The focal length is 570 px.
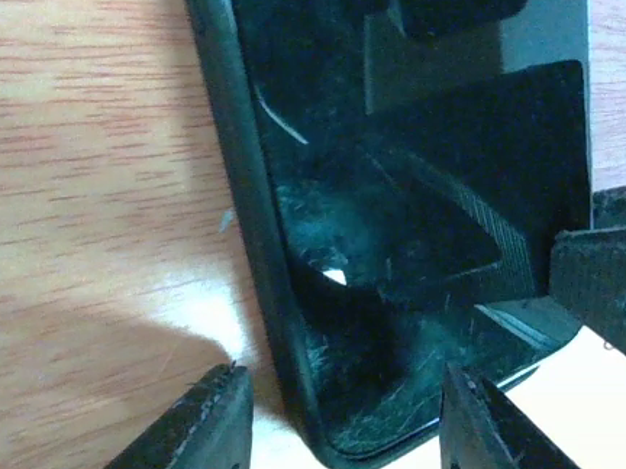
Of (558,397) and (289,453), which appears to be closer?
(289,453)

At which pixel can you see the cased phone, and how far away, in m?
(376,288), 0.102 m

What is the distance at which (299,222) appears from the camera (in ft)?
0.302

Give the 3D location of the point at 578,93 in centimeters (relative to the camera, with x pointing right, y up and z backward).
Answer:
(5.7, 3.0, -11.7)

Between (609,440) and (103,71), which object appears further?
(609,440)

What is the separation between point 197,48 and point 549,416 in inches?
5.10

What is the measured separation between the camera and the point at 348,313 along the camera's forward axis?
0.330 feet

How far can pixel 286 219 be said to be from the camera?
0.091 m

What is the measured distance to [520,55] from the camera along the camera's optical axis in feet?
0.351

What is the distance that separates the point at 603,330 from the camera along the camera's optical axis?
0.113m

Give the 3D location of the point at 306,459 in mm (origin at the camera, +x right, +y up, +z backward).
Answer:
(-1, -43, -112)

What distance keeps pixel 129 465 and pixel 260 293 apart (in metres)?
0.038

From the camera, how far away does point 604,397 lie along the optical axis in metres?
0.163

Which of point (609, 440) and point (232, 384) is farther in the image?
point (609, 440)

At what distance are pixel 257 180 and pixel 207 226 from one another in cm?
1.2

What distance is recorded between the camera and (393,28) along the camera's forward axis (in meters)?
0.092

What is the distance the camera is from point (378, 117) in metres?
0.095

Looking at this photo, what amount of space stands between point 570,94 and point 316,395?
80 mm
